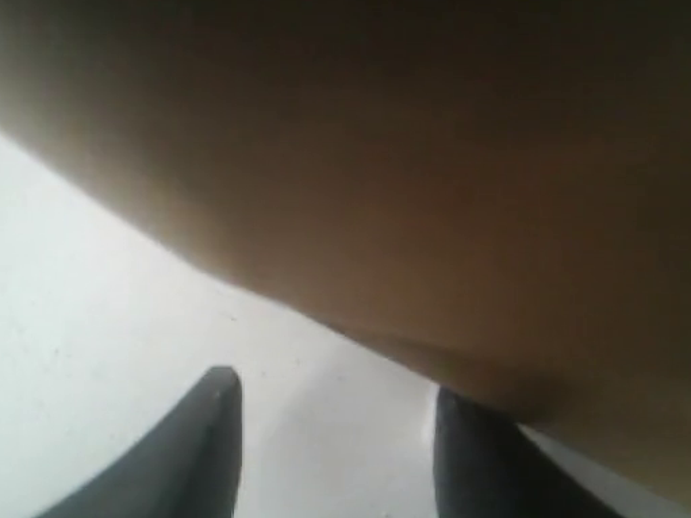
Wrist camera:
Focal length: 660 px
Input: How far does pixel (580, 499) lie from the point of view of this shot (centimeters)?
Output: 8.3cm
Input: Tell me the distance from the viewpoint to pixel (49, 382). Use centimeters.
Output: 15.3cm
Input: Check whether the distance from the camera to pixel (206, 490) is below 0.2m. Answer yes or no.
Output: yes
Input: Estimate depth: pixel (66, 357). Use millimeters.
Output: 153mm
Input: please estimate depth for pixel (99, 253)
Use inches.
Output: 6.2in
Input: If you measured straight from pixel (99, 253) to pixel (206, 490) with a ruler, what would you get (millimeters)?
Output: 82mm
